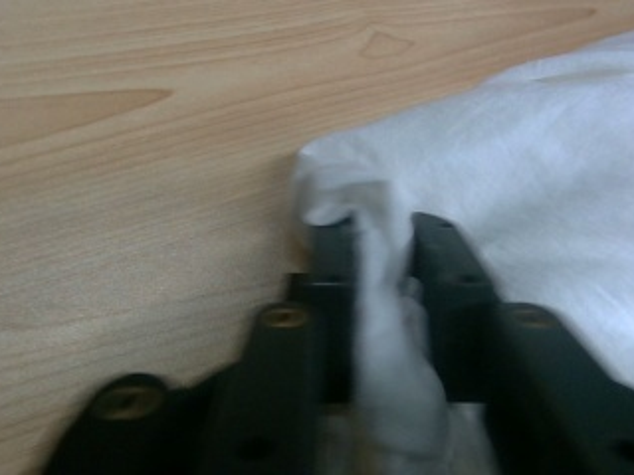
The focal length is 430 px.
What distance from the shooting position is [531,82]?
0.474 feet

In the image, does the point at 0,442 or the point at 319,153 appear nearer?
the point at 0,442

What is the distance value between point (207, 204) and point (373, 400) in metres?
0.07

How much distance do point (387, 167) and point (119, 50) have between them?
0.09 m

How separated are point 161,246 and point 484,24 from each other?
142 mm

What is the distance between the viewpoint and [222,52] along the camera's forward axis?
137 mm

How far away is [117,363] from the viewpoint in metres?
0.10

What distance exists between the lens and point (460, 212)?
0.11 meters

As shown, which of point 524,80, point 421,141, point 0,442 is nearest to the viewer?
point 0,442

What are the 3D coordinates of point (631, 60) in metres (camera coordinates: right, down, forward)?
(0.120, -0.068, 0.156)

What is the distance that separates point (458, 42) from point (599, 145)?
0.06m

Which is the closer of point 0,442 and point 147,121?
point 0,442

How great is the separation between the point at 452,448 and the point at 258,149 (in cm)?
9.0

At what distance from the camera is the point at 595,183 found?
120mm

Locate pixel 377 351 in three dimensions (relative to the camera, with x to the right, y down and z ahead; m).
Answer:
(0.012, 0.023, 0.086)

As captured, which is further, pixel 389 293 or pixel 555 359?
pixel 389 293

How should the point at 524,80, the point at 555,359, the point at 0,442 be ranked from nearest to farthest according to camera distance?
the point at 555,359 → the point at 0,442 → the point at 524,80

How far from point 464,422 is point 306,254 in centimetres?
5.0

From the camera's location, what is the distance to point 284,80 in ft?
0.45

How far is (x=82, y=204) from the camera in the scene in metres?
0.11

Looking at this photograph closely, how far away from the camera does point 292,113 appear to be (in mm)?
131

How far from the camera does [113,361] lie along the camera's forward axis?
9.8 centimetres

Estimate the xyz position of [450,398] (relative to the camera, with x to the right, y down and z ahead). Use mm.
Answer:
(25, 31, 80)
